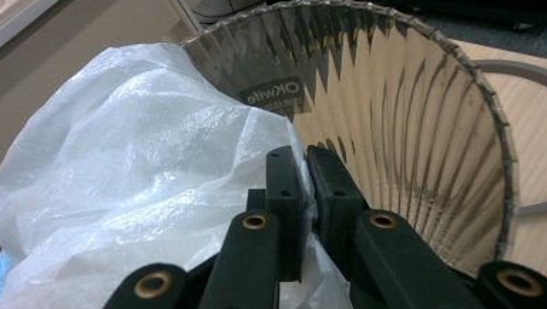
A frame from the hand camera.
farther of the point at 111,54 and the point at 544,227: the point at 544,227
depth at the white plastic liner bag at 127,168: 138 millimeters
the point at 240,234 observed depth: 66 millimeters
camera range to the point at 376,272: 60 millimeters
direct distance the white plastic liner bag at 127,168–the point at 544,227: 363 millimeters
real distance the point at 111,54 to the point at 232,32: 74 millimeters
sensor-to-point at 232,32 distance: 194 millimeters
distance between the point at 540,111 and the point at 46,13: 1427 millimeters
